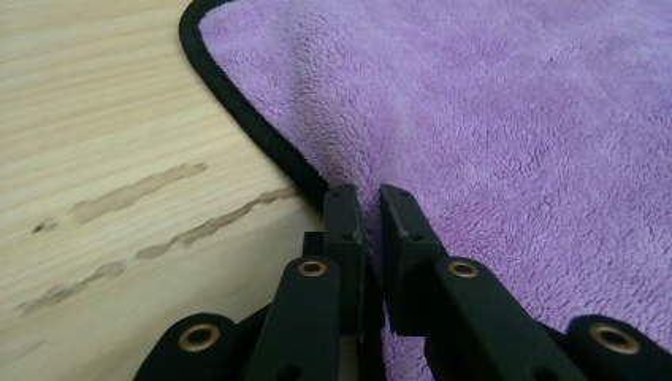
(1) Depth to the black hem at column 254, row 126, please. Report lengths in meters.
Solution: Approximately 0.128m.
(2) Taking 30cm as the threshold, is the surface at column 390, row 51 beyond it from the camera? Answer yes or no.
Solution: No.
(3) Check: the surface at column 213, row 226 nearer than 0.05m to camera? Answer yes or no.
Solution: No.
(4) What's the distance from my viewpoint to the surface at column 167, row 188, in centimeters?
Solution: Approximately 12.4cm.
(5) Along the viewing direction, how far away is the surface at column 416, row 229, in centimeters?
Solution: Approximately 8.2cm.
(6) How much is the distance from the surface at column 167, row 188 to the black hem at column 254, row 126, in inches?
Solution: Approximately 1.5in.
